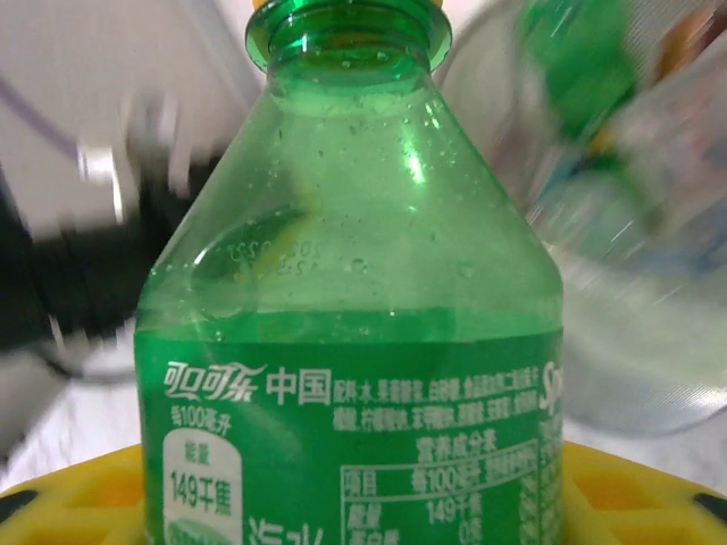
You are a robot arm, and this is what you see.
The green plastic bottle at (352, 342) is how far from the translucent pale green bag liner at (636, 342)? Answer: 0.178m
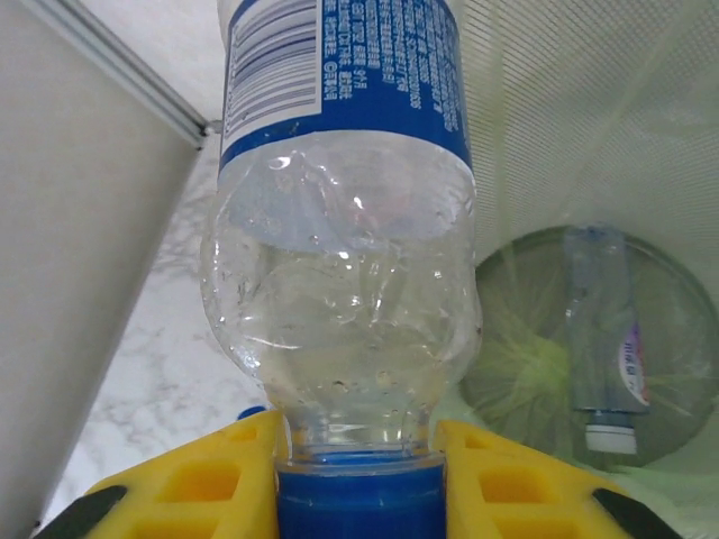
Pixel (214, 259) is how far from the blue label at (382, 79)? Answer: 0.051m
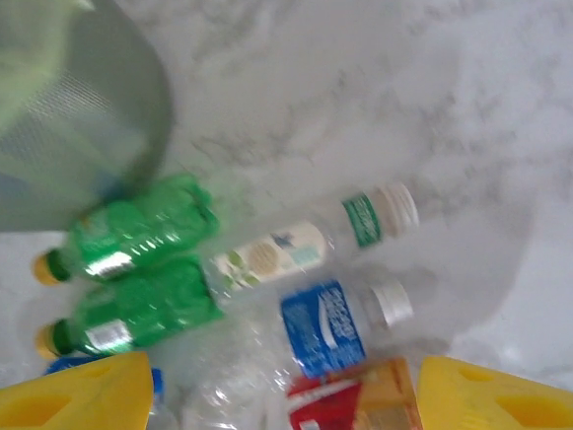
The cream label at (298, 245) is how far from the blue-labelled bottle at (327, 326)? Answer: 0.059m
